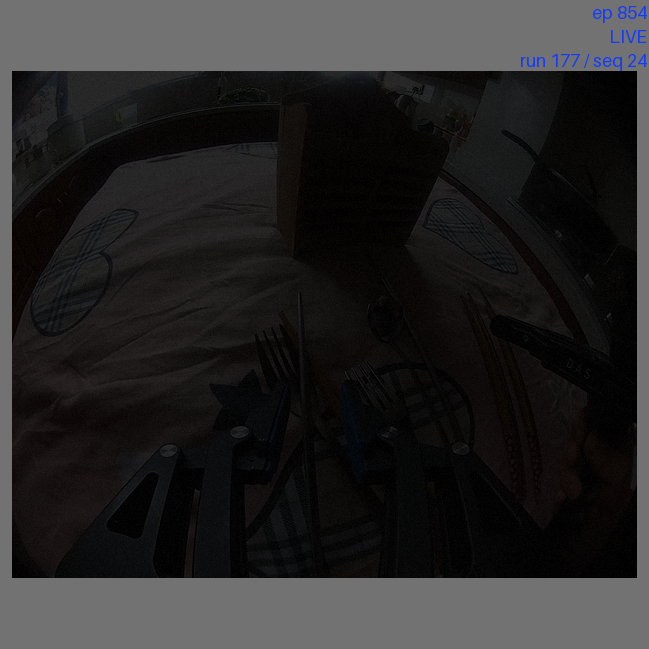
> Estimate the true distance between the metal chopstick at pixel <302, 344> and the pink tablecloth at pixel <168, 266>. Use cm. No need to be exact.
around 14 centimetres
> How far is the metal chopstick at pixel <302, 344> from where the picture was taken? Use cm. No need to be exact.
around 17 centimetres
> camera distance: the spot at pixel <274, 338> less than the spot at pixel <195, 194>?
yes
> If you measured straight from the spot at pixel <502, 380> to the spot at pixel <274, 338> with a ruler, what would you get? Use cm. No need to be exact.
around 21 centimetres
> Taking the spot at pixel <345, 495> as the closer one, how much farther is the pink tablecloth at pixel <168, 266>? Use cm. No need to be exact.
around 7 centimetres
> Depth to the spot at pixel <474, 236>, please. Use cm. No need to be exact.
around 31 centimetres
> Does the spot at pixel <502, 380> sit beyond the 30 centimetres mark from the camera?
no
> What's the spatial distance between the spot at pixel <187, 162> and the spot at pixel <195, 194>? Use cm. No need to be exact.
around 19 centimetres
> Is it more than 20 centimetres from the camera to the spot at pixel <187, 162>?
yes
